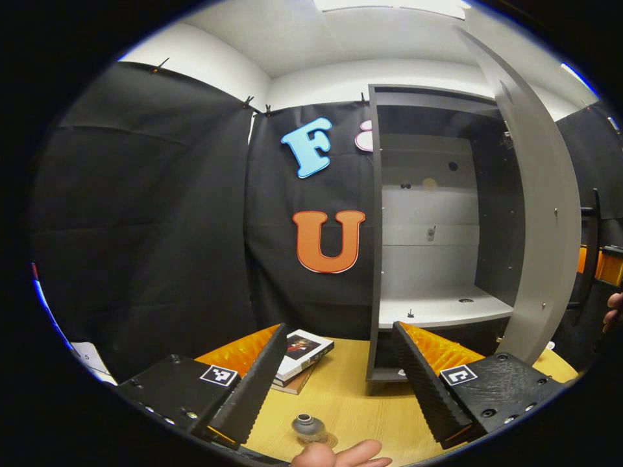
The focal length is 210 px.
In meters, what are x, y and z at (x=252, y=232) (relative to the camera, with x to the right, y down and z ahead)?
(-0.278, -0.005, 0.951)

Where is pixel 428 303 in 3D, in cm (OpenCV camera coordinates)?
(29.3, 20.8, 44.1)

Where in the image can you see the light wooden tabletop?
[353,395]

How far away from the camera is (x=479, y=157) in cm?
46.6

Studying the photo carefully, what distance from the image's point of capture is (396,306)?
451 millimetres

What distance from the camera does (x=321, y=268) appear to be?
866 mm

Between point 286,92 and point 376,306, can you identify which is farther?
point 286,92

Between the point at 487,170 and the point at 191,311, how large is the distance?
1.25 m

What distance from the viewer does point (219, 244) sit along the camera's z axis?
0.85 metres

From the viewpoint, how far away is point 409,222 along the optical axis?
0.59 meters

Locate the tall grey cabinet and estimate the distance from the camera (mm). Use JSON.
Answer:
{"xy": [431, 259], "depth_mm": 565}

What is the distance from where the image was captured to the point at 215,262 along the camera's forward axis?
83.6 cm

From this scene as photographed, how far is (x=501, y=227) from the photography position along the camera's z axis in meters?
0.38

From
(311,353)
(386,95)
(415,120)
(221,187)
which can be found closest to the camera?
(386,95)

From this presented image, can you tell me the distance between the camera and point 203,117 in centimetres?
70.9

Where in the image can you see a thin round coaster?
(330, 438)

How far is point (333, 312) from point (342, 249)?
0.32m

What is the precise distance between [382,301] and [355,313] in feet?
1.19

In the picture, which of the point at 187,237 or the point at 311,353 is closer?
the point at 311,353

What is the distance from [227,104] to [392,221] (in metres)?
1.00
